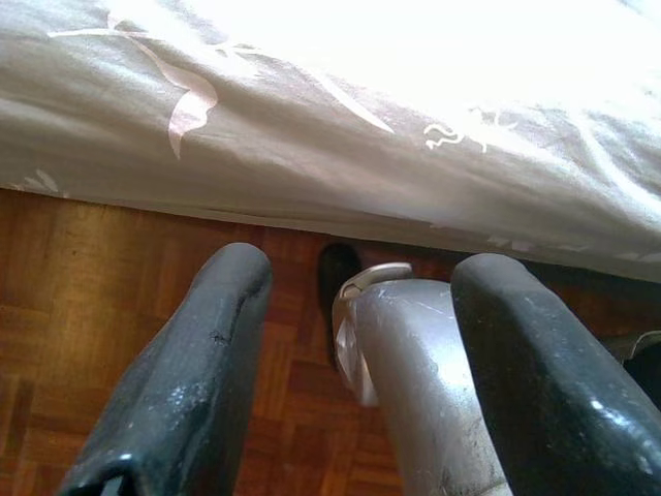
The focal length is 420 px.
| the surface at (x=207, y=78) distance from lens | 8.7 in |
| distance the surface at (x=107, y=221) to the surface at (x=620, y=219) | 25.9 in |
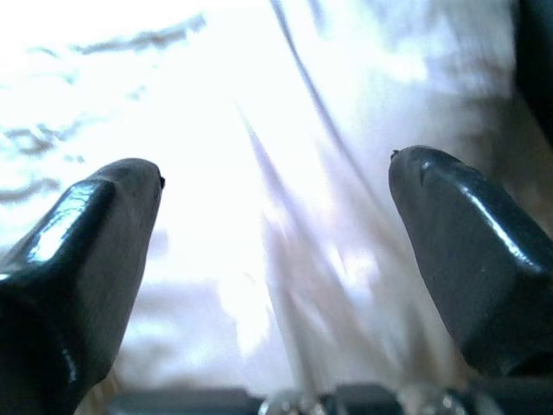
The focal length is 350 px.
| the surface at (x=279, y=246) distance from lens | 8.9 in |
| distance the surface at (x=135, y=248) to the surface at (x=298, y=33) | 13.3 in |
